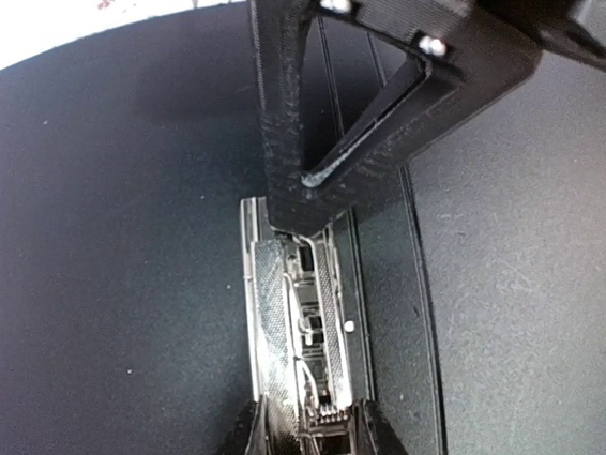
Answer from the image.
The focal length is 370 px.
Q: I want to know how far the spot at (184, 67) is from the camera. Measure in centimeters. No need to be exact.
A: About 14 centimeters.
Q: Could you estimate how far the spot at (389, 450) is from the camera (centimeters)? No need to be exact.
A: Roughly 7 centimeters.
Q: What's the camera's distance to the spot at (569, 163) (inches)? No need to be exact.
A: 5 inches, roughly.
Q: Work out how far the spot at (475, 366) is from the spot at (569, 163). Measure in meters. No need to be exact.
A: Estimated: 0.09 meters.
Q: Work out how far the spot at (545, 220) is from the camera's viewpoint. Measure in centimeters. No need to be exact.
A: The spot at (545, 220) sits about 11 centimeters away.
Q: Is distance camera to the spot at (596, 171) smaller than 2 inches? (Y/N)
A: N
